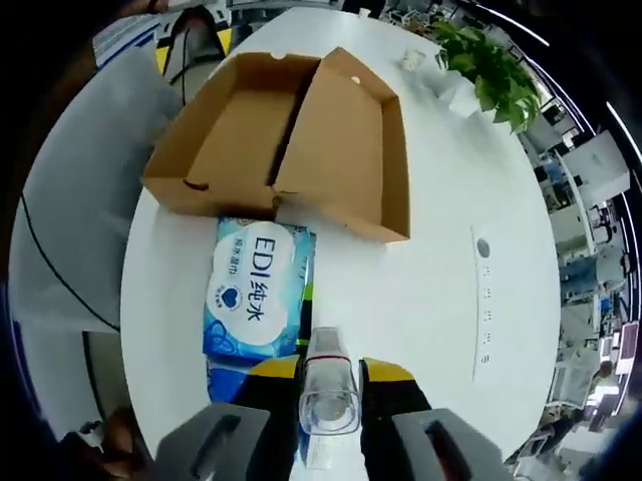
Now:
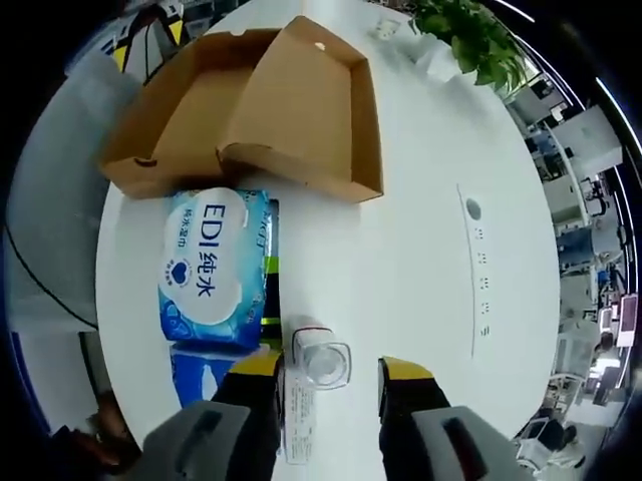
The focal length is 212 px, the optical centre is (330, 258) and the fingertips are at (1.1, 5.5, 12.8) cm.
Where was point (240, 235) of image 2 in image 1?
[288, 269]
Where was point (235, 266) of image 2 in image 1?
[283, 295]
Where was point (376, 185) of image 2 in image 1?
[405, 231]
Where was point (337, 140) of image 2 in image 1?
[371, 182]
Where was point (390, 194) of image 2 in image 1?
[414, 235]
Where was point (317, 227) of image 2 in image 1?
[349, 262]
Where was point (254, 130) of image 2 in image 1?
[303, 171]
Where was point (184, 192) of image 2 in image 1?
[231, 220]
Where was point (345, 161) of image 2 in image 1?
[376, 203]
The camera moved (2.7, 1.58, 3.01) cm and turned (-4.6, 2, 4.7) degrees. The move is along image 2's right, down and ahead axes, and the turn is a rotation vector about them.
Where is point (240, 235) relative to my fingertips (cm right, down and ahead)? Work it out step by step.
Match in image 1: (288, 269)
Lens distortion: too large to triangulate
Depth ≈ 15.4 cm
Right of the camera ≈ -7.0 cm
Down from the camera ≈ -1.8 cm
Offset = (right, down, depth) - fingertips = (-7.0, -1.8, 15.4) - (1.1, 5.5, 12.8) = (-8.1, -7.3, 2.6) cm
Would the fingertips close on that exact spot? no
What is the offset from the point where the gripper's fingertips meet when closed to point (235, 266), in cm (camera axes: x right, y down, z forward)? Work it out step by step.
Match in image 1: (283, 295)
Lens distortion: too large to triangulate
Depth ≈ 14.8 cm
Right of the camera ≈ -7.2 cm
Down from the camera ≈ 0.5 cm
Offset = (right, down, depth) - fingertips = (-7.2, 0.5, 14.8) - (1.1, 5.5, 12.8) = (-8.3, -5.0, 2.0) cm
Would the fingertips close on that exact spot? no
